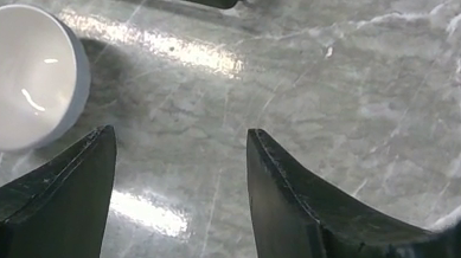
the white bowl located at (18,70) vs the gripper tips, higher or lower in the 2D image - higher
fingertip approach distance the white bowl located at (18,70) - 8.1 inches
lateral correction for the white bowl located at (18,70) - left
